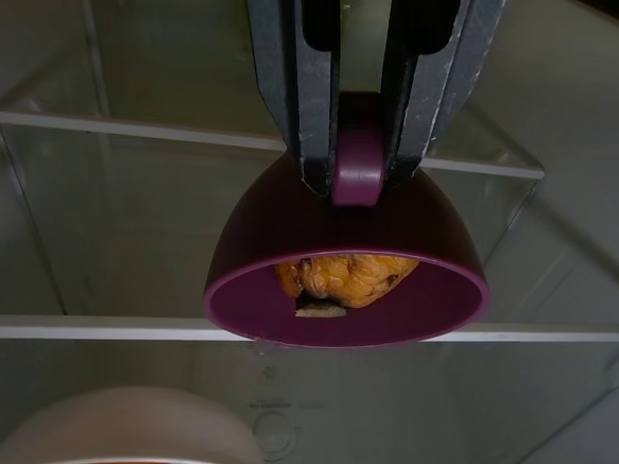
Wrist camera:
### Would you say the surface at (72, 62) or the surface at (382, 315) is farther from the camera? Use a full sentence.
Looking at the surface at (72, 62) and the surface at (382, 315), the one further back is the surface at (72, 62).

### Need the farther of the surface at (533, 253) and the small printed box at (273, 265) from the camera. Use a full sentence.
I can't tell, because I don't see any small printed box.

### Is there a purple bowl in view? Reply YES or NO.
YES

